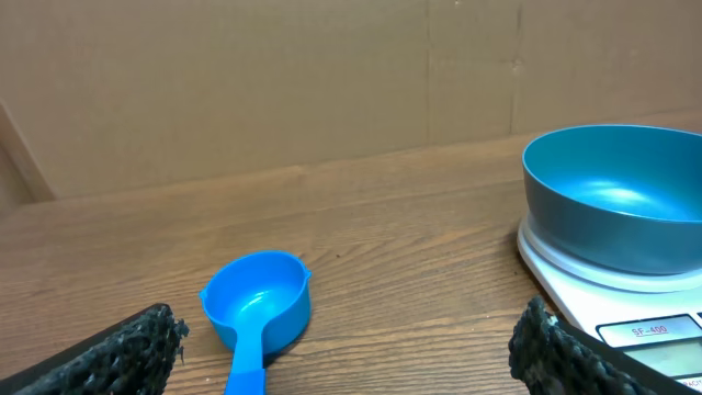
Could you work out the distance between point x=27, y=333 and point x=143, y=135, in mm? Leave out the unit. 325
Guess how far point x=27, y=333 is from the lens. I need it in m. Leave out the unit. 0.341
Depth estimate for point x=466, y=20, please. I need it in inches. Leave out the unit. 21.0
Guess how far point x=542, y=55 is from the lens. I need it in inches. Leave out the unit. 22.3
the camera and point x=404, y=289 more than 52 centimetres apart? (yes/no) No.
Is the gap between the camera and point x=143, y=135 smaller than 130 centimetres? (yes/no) Yes.
